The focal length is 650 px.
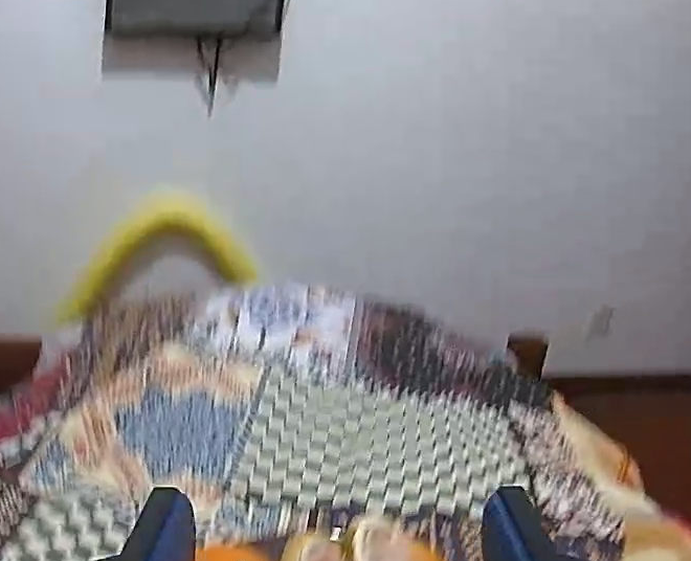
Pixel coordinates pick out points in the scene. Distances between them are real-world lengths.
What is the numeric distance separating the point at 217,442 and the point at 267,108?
1067mm

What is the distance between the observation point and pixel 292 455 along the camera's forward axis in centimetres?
56.2

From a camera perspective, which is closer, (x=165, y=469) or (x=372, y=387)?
(x=165, y=469)

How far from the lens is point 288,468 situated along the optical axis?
0.544 meters

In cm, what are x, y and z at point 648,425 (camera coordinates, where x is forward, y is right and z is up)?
(182.1, 95.2, -43.7)

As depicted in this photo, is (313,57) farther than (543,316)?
No

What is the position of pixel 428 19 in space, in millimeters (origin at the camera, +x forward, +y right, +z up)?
(1465, 200, 636)

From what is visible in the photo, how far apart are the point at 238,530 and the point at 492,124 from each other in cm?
135.2

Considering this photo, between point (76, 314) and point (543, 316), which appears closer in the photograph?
point (76, 314)

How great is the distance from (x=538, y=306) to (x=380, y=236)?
53.0 cm

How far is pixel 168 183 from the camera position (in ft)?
4.882

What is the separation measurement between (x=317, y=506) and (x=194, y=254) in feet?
3.695

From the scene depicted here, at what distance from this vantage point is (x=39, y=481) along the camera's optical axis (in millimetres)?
465

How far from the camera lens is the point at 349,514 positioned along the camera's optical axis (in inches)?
19.49

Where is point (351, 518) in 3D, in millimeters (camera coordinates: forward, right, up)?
(489, 5, -189)

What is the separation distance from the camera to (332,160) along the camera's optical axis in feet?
5.074

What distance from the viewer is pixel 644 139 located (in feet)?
5.500

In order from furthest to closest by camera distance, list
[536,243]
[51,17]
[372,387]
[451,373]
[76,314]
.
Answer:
[536,243] > [76,314] > [51,17] > [451,373] > [372,387]

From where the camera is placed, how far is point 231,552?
354mm

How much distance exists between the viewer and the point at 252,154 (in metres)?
1.505

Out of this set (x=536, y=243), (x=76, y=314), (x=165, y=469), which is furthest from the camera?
(x=536, y=243)

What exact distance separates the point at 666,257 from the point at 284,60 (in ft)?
4.196

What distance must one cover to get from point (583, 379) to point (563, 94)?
2.928 ft
